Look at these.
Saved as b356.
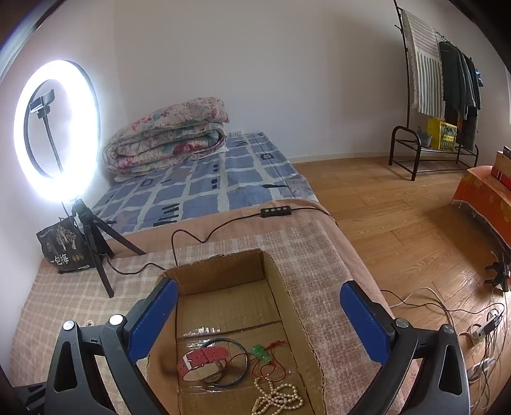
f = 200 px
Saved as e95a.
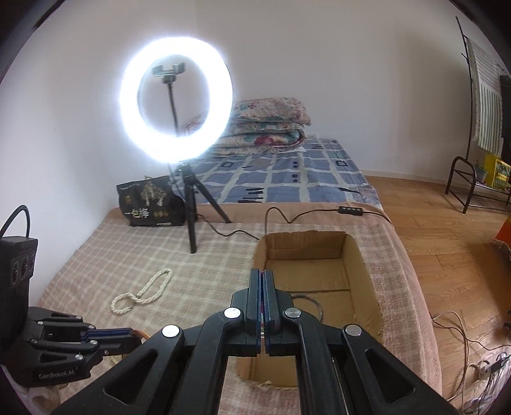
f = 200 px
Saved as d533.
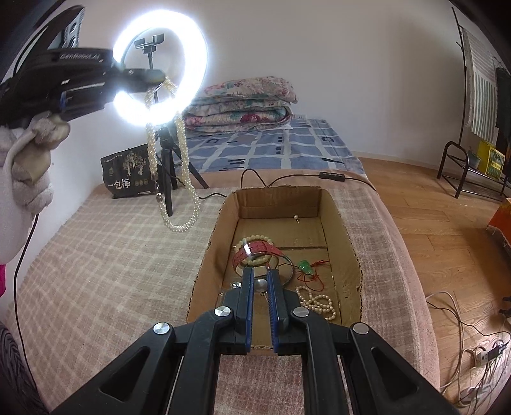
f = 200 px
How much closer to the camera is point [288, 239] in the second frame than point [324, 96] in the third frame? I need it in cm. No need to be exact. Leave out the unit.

86

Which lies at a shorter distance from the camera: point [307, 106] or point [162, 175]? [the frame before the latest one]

point [162, 175]

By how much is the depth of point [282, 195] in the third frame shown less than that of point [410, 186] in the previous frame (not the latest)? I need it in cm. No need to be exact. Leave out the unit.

92

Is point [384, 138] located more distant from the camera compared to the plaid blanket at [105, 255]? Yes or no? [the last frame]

Yes.

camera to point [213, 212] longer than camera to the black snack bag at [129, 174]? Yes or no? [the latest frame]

No.

